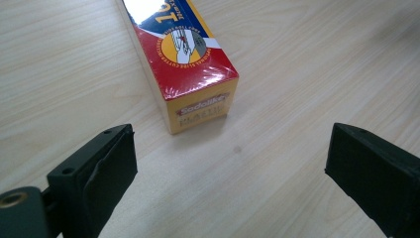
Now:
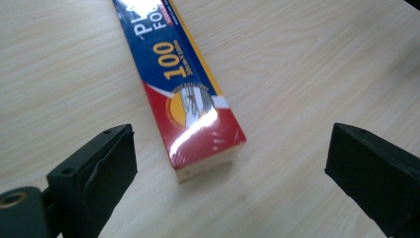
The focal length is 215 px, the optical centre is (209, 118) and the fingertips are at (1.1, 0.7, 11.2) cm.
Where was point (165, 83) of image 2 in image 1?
[157, 27]
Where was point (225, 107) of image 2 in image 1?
[217, 47]
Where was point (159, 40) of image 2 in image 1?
out of view
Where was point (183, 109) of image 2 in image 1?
[175, 48]
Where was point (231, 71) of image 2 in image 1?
[224, 36]
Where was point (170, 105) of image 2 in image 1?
[162, 45]
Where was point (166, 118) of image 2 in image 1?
[158, 55]
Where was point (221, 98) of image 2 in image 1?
[212, 40]
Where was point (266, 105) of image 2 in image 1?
[260, 65]
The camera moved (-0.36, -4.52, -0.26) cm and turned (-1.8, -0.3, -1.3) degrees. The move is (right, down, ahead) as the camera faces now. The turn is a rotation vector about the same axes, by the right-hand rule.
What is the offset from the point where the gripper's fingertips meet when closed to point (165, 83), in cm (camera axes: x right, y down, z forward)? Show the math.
Match in image 1: (157, 27)
Lens distortion: small
Corrected for the turn = (157, 27) rotated by (1.8, 0.3, 1.3) degrees = (160, 18)
Parallax in y = 18 - 83 = -65 px
Pixels from centre = 18 - 118 = -100 px
Depth = (focal length * move down - pixels from centre * move ahead) / parallax = (215 * (-4.52) - (-100) * (-0.26)) / (-65) = (-971.8 - 26) / (-65) = -997.8 / (-65) = 15.4 cm
Right of the camera = (x - centre x) * depth / focal length = (165 - 209) * 15.4 / 215 = -3.2 cm
Down from the camera = (y - centre y) * depth / focal length = (83 - 118) * 15.4 / 215 = -2.5 cm
Offset = (right, down, depth) - fingertips = (-3.2, -2.5, 15.4) - (1.1, 0.7, 11.2) = (-4.3, -3.2, 4.2) cm
Between the fingers? no
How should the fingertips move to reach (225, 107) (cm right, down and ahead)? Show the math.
Match in image 1: (217, 47)
Lens distortion: small
Corrected for the turn = (217, 47) rotated by (1.8, 0.3, 1.3) degrees = (220, 40)
Parallax in y = 40 - 107 = -67 px
Pixels from centre = 40 - 118 = -78 px
Depth = (focal length * move down - pixels from centre * move ahead) / parallax = (215 * (-4.52) - (-78) * (-0.26)) / (-67) = (-971.8 - 20.28) / (-67) = -992.08 / (-67) = 14.8 cm
Right of the camera = (x - centre x) * depth / focal length = (225 - 209) * 14.8 / 215 = 1.1 cm
Down from the camera = (y - centre y) * depth / focal length = (107 - 118) * 14.8 / 215 = -0.8 cm
Offset = (right, down, depth) - fingertips = (1.1, -0.8, 14.8) - (1.1, 0.7, 11.2) = (0.0, -1.5, 3.6) cm
Between the fingers? no
